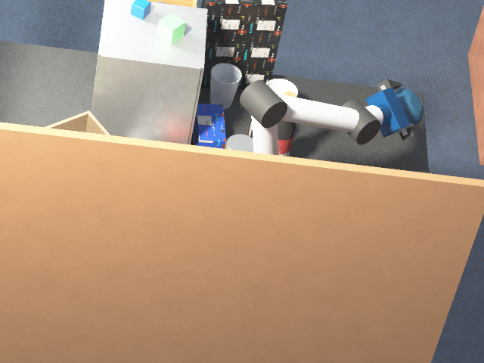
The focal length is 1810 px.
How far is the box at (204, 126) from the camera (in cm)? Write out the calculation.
Real size ≈ 7.3 cm
Edge pixels: (193, 126), (224, 126)
Size in the image = 224 − 193 = 31 px
Depth = focal length × real size / size in the image = 1810 × 7.3 / 31 = 426.2 cm
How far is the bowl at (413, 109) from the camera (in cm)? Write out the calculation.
Real size ≈ 9.0 cm
Edge pixels: (403, 88), (419, 122)
Size in the image = √((419 − 403)² + (122 − 88)²) = 38 px
Depth = focal length × real size / size in the image = 1810 × 9.0 / 38 = 428.7 cm
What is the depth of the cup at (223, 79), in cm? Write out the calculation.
Real size ≈ 10.2 cm
Edge pixels: (215, 103), (229, 64)
Size in the image = √((229 − 215)² + (103 − 64)²) = 41 px
Depth = focal length × real size / size in the image = 1810 × 10.2 / 41 = 450.3 cm
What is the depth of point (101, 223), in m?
3.875
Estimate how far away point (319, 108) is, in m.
3.989
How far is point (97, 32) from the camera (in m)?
6.003
